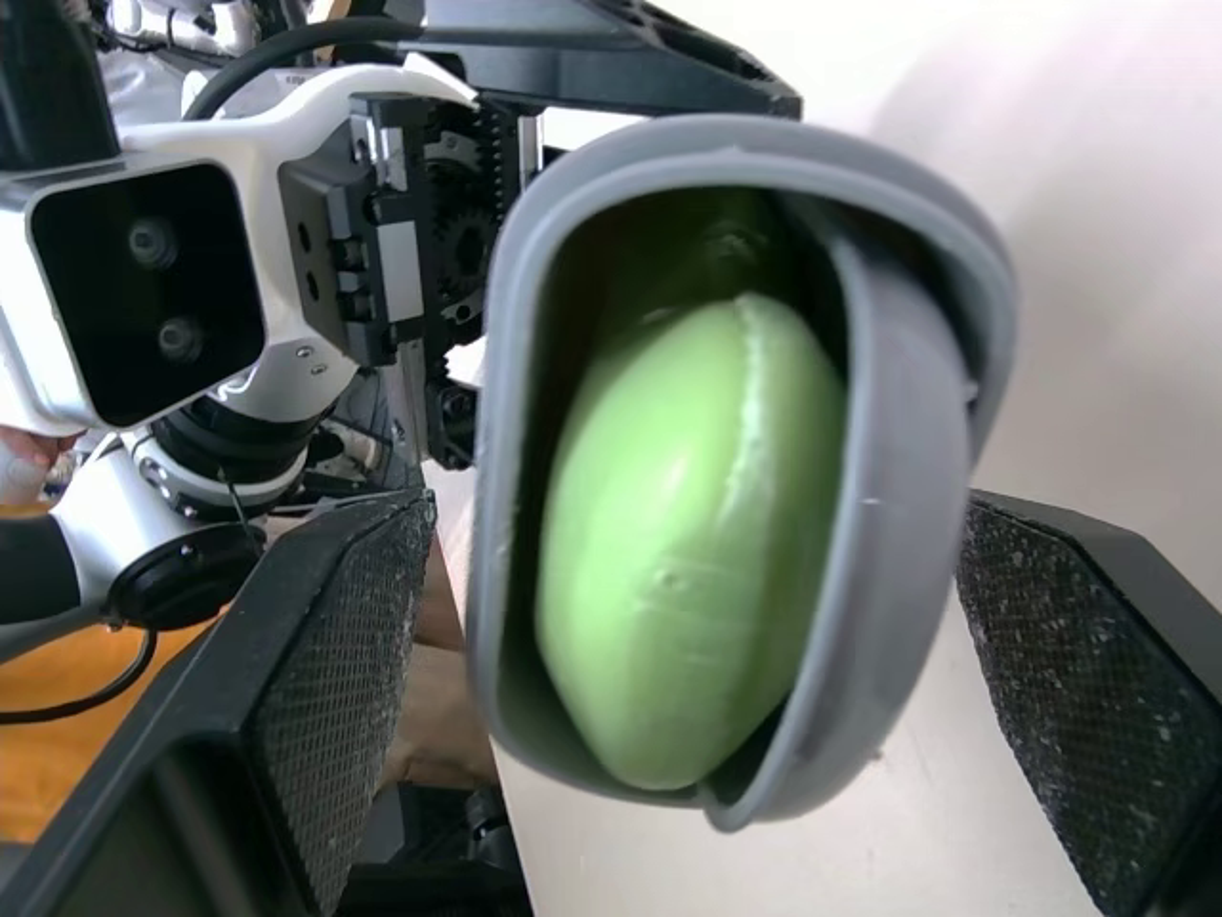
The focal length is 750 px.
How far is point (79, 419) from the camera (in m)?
0.12
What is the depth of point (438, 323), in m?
0.15
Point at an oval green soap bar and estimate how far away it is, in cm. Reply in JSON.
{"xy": [694, 488], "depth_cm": 5.7}
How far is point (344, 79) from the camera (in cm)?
14.6
